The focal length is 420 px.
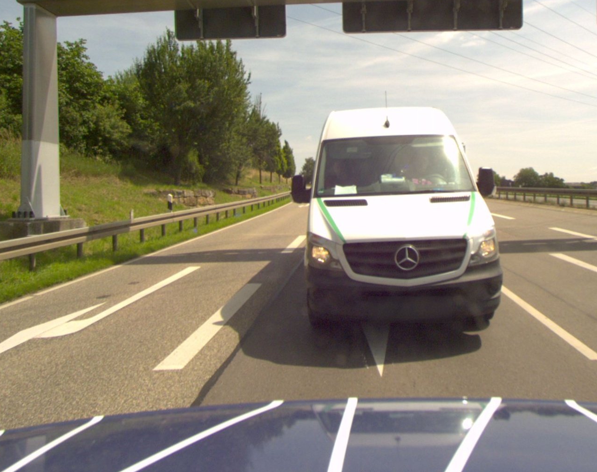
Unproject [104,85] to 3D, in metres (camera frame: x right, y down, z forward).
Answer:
(-8.72, -6.95, 20.15)

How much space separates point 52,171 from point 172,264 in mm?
4519

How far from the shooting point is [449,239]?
3.67 m

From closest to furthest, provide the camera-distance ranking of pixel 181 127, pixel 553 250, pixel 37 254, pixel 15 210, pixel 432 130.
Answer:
pixel 432 130 → pixel 37 254 → pixel 553 250 → pixel 15 210 → pixel 181 127

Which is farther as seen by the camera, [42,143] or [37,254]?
[42,143]

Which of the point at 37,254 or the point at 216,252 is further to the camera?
the point at 216,252

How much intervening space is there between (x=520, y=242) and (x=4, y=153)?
14.9 metres

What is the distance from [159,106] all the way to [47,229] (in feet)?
42.5

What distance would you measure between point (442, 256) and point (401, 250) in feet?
1.16

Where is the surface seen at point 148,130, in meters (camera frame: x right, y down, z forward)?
(-8.39, -6.15, 25.27)

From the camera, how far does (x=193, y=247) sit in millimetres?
12255

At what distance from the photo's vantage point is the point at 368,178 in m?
5.69

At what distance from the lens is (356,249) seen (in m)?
3.75

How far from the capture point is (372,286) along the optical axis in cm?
364

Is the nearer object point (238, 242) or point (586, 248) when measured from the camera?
point (586, 248)

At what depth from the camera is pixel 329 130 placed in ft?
17.7

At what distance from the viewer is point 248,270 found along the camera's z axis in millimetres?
8632

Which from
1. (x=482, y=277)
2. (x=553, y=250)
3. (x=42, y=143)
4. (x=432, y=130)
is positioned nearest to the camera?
(x=482, y=277)

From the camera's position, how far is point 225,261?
9.90 metres

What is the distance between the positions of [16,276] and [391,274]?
8.84 m

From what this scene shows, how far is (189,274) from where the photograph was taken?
8632 millimetres

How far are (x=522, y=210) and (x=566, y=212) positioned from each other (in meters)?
2.68

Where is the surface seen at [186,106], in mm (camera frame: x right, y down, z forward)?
(-5010, -5982, 19841)
